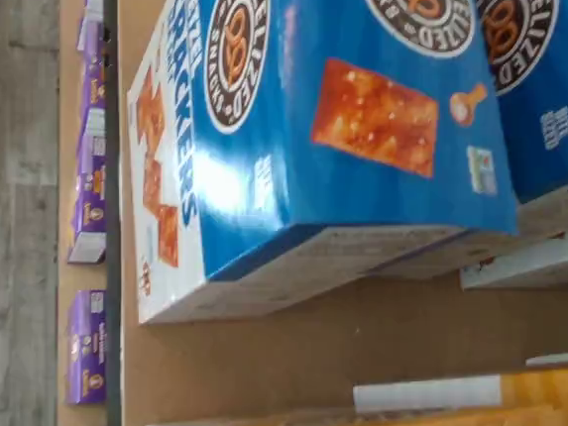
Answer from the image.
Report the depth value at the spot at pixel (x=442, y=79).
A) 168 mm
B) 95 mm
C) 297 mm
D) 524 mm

A

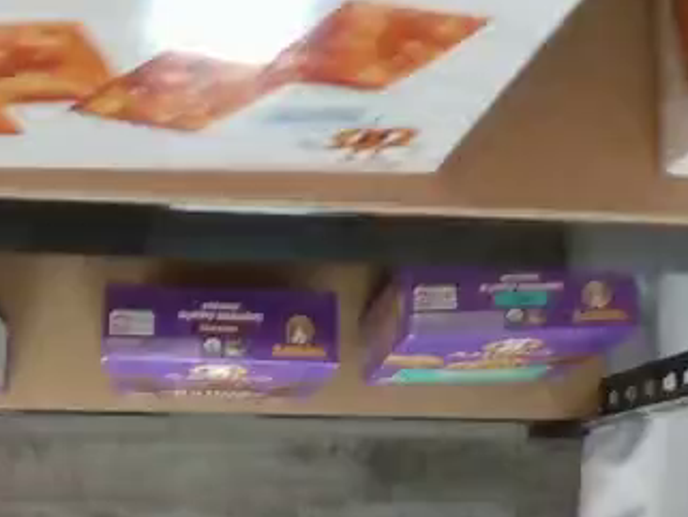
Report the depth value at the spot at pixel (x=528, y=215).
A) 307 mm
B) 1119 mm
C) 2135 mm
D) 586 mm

A

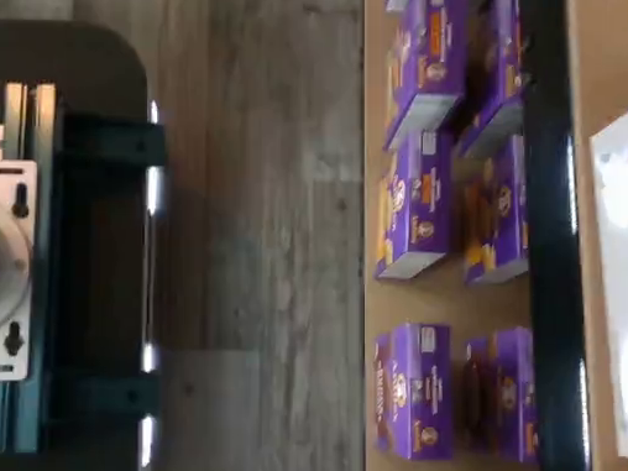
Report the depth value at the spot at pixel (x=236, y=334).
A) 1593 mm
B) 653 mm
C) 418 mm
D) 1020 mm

D

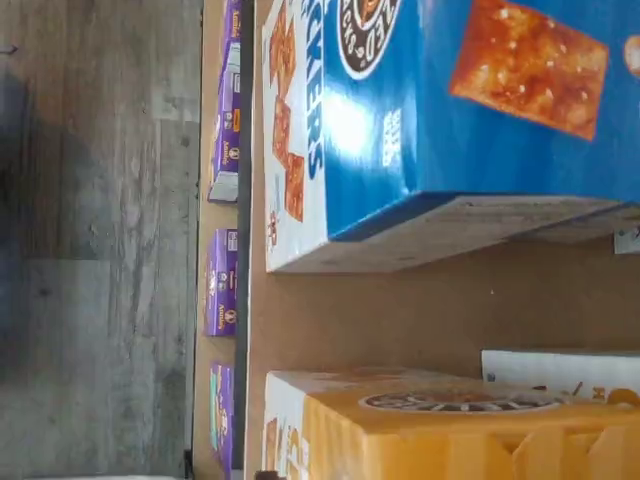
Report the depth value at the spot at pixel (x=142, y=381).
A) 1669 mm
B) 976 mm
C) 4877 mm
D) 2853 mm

B

